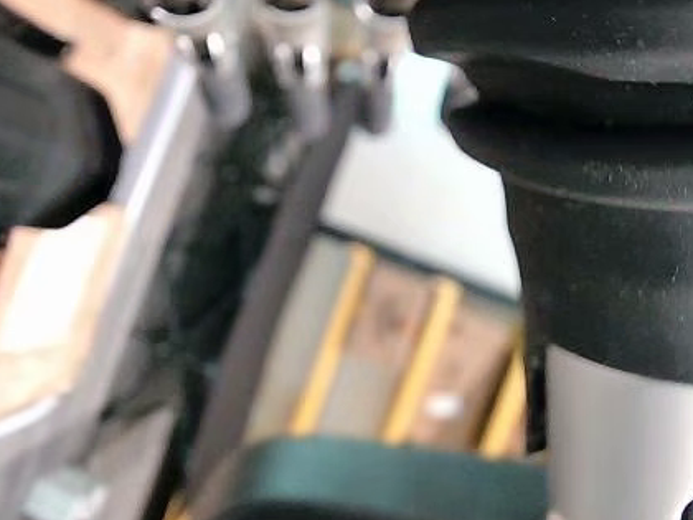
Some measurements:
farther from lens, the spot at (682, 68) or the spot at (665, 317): The spot at (665, 317)
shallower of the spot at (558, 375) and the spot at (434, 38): The spot at (434, 38)
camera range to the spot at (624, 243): 3 inches
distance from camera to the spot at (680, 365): 3 inches
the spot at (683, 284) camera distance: 3 inches
